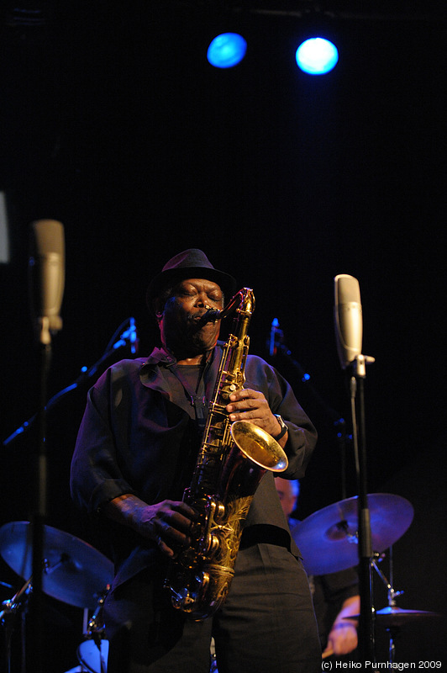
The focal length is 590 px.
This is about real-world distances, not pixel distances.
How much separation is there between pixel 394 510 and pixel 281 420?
6.78 feet

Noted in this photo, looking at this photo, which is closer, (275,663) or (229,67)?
(275,663)

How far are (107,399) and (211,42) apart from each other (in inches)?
164

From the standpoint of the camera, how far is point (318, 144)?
618cm

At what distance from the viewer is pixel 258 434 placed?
2.93 meters

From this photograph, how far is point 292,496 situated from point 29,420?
2.65 metres

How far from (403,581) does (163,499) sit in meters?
4.06

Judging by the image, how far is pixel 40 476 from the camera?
2178 mm

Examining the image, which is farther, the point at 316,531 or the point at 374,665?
the point at 316,531

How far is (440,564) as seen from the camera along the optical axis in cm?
586

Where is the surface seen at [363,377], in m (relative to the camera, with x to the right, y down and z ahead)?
(0.59, 0.17, 2.46)

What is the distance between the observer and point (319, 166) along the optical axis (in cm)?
618

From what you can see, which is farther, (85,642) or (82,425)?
(85,642)

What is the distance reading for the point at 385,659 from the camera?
598 cm

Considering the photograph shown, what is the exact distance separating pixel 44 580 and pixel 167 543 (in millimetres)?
2585

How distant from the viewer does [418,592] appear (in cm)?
585

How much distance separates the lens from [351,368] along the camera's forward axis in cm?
248

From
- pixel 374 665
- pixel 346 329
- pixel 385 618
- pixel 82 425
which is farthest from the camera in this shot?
pixel 385 618

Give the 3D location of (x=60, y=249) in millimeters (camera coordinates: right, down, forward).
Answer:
(-640, -340, 2303)

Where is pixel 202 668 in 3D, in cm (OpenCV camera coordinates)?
(-9, 146, 260)

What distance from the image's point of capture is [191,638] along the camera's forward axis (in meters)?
2.62

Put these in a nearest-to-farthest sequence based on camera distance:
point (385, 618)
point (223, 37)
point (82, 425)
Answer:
point (82, 425) < point (385, 618) < point (223, 37)

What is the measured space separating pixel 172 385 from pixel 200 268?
0.83 meters
